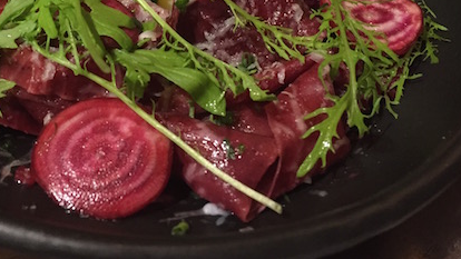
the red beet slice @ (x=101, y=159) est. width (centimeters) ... 4.7
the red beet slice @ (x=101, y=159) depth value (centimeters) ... 33.2
